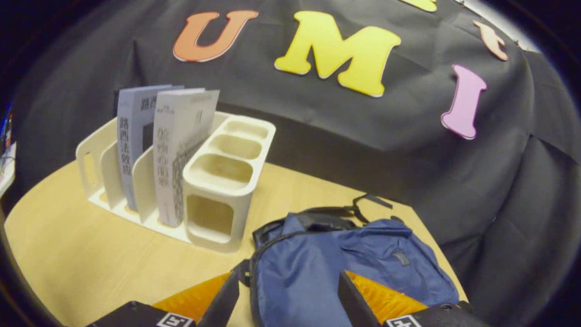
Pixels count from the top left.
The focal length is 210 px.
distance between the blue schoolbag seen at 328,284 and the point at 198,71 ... 85 cm
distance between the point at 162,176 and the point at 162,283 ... 18 cm
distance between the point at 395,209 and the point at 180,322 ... 73 cm
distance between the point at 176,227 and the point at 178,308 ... 29 cm
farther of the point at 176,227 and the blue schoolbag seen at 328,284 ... the point at 176,227
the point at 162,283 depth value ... 20 cm
